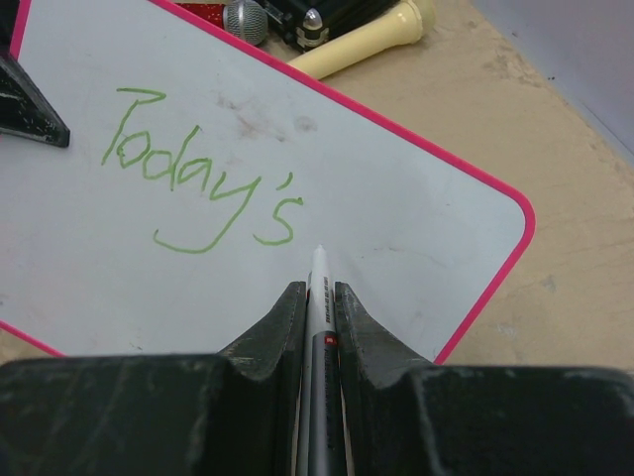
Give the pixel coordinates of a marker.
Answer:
(318,288)

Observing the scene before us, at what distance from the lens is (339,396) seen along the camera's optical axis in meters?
0.097

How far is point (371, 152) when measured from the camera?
0.244m

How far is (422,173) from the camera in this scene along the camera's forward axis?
0.797 ft

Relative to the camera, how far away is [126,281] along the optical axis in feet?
0.932

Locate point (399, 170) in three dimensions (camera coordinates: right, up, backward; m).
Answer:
(0.047, 0.046, -0.244)

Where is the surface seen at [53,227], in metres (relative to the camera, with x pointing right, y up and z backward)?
(-0.199, 0.012, -0.283)

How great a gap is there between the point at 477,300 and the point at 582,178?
0.919ft

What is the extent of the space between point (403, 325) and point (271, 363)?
0.681 feet

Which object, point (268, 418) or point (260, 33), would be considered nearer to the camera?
point (268, 418)

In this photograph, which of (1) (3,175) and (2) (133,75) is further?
(1) (3,175)

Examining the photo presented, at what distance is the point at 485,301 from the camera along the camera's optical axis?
0.258 metres

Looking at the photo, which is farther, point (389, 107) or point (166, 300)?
point (389, 107)

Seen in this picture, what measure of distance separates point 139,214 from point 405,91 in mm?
342

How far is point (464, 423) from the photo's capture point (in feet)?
0.100

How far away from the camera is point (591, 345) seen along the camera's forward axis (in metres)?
0.366

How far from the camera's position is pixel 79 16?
0.246 m

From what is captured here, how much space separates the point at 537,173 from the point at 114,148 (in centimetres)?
41.8
